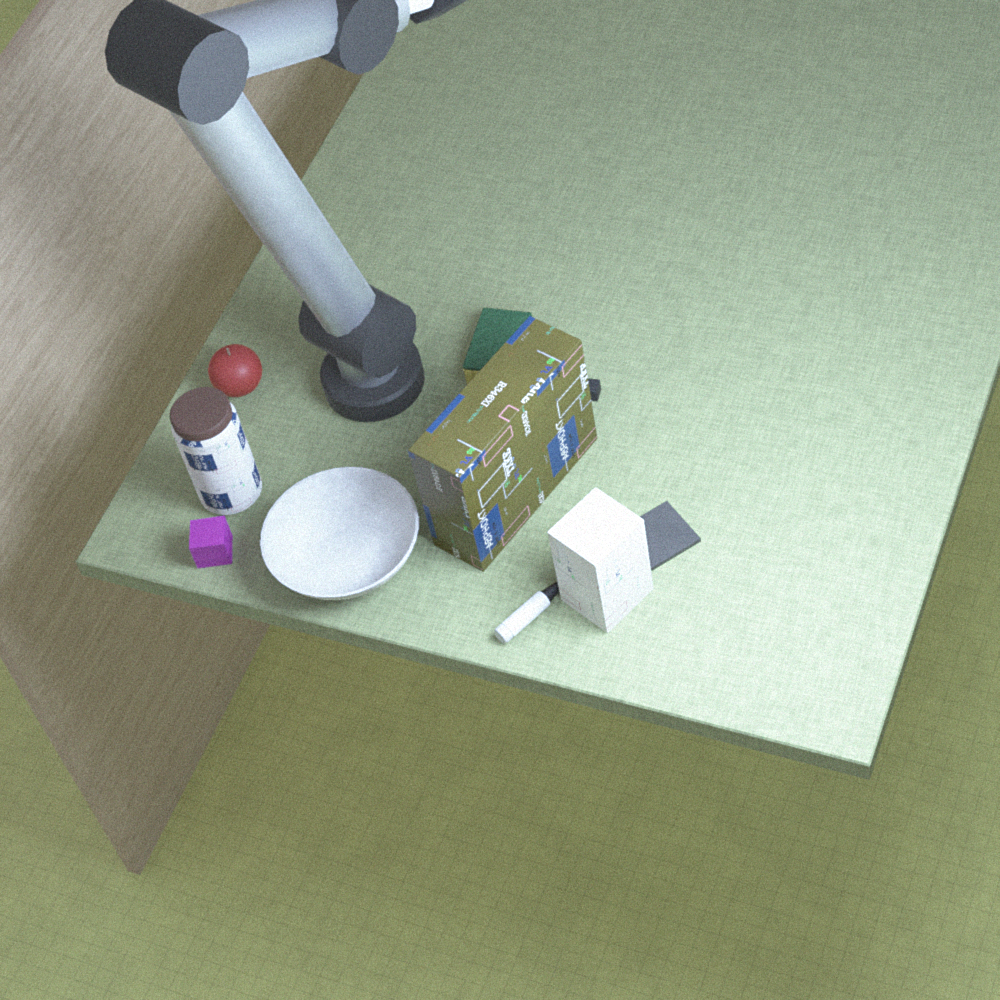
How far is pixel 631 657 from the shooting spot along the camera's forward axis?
2.175 m

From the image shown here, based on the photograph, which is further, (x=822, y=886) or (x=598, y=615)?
(x=822, y=886)

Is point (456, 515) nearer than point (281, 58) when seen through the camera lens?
No

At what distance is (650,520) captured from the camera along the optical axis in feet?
7.441

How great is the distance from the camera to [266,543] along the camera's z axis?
2275 mm

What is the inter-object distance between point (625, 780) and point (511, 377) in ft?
3.304

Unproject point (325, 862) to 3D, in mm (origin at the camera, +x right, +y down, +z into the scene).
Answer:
(-248, 515, 3031)

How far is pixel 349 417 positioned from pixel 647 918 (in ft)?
2.988

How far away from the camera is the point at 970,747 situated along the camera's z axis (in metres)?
2.999

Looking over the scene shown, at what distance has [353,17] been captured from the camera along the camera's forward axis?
2.117m

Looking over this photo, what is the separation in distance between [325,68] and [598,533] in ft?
3.919

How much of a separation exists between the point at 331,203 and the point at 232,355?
306 mm

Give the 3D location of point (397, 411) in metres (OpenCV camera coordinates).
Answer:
(-0.116, -0.100, 2.404)

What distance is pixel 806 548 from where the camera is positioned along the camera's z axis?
7.302 feet

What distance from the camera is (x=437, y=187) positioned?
8.615 feet

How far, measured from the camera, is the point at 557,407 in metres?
2.242

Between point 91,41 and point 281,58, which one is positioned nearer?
point 281,58
